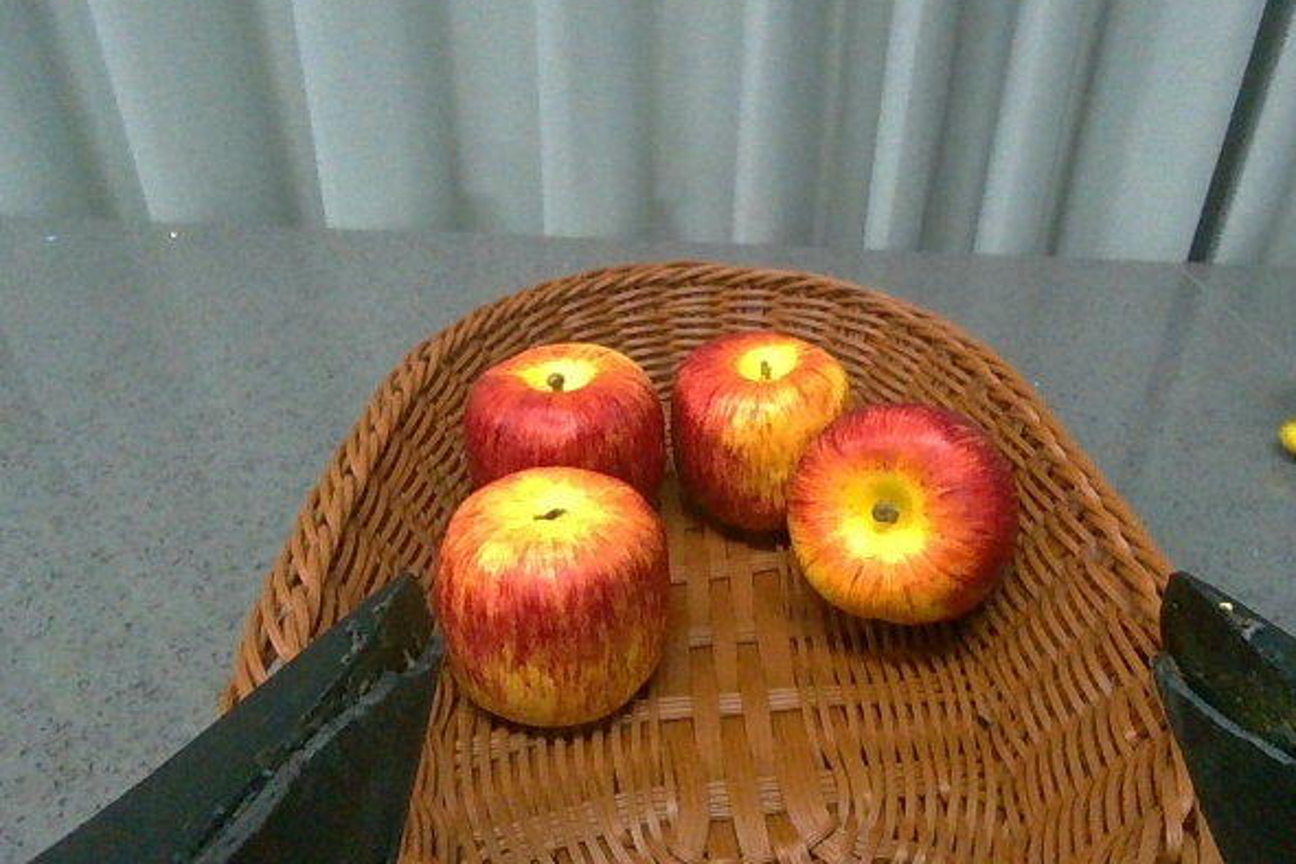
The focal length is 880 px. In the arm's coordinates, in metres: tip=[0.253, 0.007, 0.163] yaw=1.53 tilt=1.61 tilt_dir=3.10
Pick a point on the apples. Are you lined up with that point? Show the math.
Apples: at (553, 590)
Where the gripper would land if it went straight down: below the picture
Error right in the picture ≈ -0.044 m
Error up in the picture ≈ 0.097 m
Picture right, in the arm's axes = (cos(yaw), sin(yaw)) = (cos(1.53), sin(1.53)) = (0.041, 0.999)
Picture up, in the arm's axes = (-sin(yaw), cos(yaw)) = (-0.999, 0.041)
Move = error right · picture right + error up · picture up = -0.044 · (0.041, 0.999) + 0.097 · (-0.999, 0.041) = (-0.099, -0.040) m
New position = tip + move = (0.253, 0.007) + (-0.099, -0.040) = (0.154, -0.033) m
Distance to move = √((-0.099)² + (-0.040)²) = 0.107 m
Lined up (within 0.02 m)? 0.107 ≥ 0.02, so no
